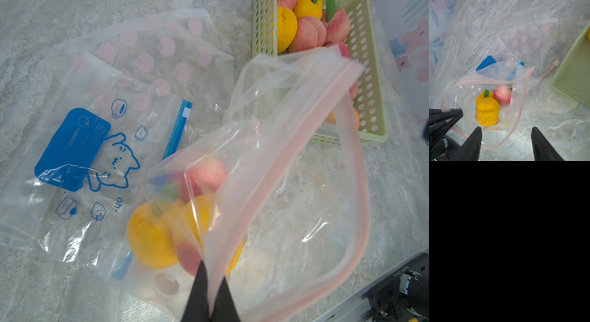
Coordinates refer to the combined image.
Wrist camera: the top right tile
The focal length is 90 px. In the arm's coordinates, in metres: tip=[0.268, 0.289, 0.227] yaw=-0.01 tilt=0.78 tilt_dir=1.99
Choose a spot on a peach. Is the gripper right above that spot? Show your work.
Peach: pixel (502, 95)
Going straight down, the gripper lands at: (533, 113)
Error right in the image: about -0.073 m
Error up in the image: about 0.046 m
Image right, in the arm's axes = (cos(yaw), sin(yaw)) = (cos(-0.01), sin(-0.01)) = (1.000, -0.010)
Image up, in the arm's axes = (-sin(yaw), cos(yaw)) = (0.010, 1.000)
Move = error right * image right + error up * image up = -0.073 * (1.000, -0.010) + 0.046 * (0.010, 1.000) = (-0.073, 0.047) m
Target = tip + move = (0.268, 0.289) + (-0.073, 0.047) = (0.195, 0.336) m
Length of the move = sqrt((-0.073)^2 + 0.047^2) = 0.087 m
Lined up (within 0.02 m)? 0.087 >= 0.02, so no
